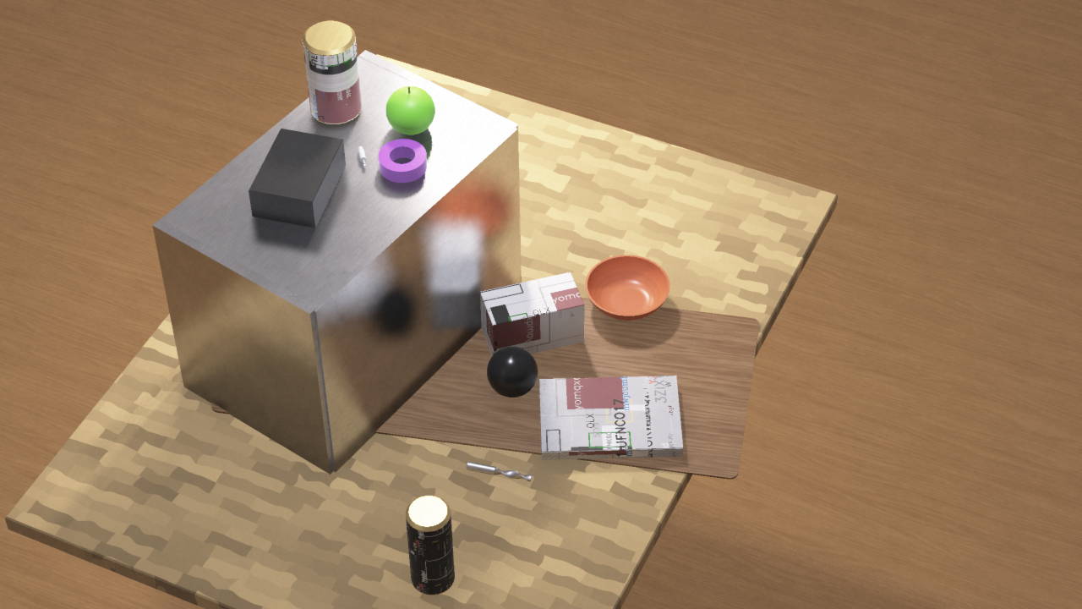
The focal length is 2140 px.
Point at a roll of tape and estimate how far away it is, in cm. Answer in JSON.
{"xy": [402, 151], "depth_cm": 267.5}
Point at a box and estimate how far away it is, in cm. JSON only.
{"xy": [533, 315], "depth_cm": 279.9}
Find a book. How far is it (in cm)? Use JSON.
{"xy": [610, 418], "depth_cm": 275.1}
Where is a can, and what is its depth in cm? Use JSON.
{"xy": [430, 545], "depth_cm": 250.9}
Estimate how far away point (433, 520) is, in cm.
249.5
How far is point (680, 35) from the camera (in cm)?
453.8
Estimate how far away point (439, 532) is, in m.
2.50
